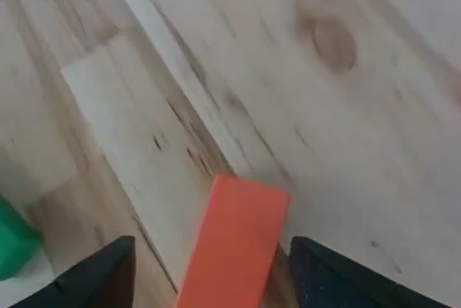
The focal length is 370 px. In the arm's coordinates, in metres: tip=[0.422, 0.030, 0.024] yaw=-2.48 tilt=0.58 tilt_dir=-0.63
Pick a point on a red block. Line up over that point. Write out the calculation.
Red block: at (229, 264)
Spot straight below the gripper: (226, 257)
Error right in the picture ~ 0.001 m
Error up in the picture ~ -0.003 m
Picture right, in the arm's axes = (cos(yaw), sin(yaw)) = (cos(-2.48), sin(-2.48)) = (-0.789, -0.614)
Picture up, in the arm's axes = (-sin(yaw), cos(yaw)) = (0.614, -0.789)
Move = error right * picture right + error up * picture up = 0.001 * (-0.789, -0.614) + (-0.003) * (0.614, -0.789) = (-0.003, 0.002) m
New position = tip + move = (0.422, 0.030) + (-0.003, 0.002) = (0.419, 0.032) m
Distance to move = sqrt((-0.003)**2 + 0.002**2) = 0.004 m
Lined up to begin with (within 0.02 m)? 0.004 < 0.02, so yes
